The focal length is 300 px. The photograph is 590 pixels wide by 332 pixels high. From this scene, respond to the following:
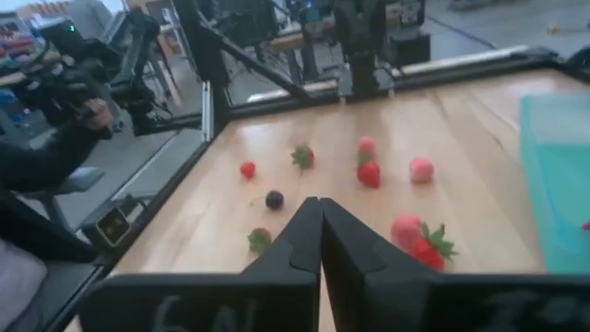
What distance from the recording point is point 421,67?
0.736 meters

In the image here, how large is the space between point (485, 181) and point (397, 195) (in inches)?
4.13

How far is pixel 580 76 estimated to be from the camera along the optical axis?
1.723 ft

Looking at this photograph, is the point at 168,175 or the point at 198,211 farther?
the point at 168,175

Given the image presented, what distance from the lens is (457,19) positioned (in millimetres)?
3932

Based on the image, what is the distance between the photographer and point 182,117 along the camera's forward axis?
0.831 m

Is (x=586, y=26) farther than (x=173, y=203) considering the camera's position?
Yes

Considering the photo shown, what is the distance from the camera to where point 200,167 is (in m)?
0.589

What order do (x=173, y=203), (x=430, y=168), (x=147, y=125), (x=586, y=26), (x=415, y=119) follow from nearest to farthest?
(x=430, y=168), (x=173, y=203), (x=415, y=119), (x=147, y=125), (x=586, y=26)

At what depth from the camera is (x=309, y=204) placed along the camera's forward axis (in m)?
0.098

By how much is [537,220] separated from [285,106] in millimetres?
559

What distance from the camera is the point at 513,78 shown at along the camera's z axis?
59.3cm

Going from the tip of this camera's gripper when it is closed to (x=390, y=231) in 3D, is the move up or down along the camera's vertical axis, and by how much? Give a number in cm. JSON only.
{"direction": "down", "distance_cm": 5.6}

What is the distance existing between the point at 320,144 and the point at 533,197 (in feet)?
1.061

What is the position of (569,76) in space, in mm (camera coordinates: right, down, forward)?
(509, -163, 545)

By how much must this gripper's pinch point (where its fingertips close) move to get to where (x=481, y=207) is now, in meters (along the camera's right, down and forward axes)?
(0.196, 0.029, 0.217)

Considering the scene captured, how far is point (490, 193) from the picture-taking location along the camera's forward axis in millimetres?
340

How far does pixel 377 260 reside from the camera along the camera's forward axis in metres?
0.062

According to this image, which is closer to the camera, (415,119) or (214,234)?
(214,234)

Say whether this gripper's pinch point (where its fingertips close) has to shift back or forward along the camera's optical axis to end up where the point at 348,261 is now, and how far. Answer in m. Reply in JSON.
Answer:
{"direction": "back", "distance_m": 0.039}

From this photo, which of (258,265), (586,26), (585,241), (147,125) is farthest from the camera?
(586,26)

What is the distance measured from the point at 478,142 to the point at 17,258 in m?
0.641

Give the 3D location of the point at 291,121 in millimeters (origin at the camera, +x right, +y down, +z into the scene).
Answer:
(-5, -99, 683)

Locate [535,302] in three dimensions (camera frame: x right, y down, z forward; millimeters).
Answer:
(29, 16, 35)

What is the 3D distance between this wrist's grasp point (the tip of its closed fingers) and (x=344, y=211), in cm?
1.8

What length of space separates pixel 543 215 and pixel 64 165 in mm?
722

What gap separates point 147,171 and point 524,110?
25.51 inches
